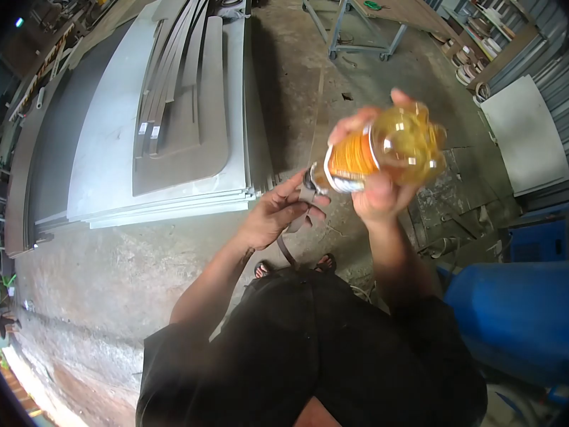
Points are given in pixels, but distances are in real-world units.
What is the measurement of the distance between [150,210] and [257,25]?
2.193 metres

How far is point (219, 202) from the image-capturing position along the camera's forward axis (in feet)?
2.912

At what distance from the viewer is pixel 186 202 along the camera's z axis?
0.871m

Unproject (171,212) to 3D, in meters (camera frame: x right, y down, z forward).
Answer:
(-0.513, -0.002, 0.895)

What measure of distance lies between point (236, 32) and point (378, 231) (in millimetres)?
1505

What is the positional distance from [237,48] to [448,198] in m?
1.942

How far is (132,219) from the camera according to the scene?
3.032 ft

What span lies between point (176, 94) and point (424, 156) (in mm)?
1107

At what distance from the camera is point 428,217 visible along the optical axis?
1441 millimetres

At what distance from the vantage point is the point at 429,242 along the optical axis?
1.390m

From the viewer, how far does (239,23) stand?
1.076 meters

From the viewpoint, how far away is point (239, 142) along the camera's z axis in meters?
0.889

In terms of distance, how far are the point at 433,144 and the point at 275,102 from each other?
1706 millimetres

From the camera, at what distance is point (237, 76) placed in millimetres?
940

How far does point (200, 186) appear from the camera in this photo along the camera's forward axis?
856mm

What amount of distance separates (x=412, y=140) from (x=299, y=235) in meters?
1.366

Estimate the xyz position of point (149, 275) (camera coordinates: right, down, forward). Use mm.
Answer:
(-1056, 485, 1419)

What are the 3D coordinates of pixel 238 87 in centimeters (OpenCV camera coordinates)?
(-23.3, -61.7, 93.1)
